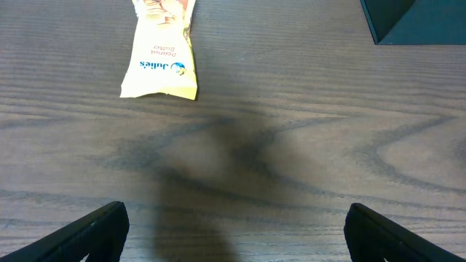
the yellow packet at [161, 73] horizontal offset from tool tip ... left 6.4 cm
fingertips to the yellow packet at [161, 73] along approach axis ... 13.7 cm
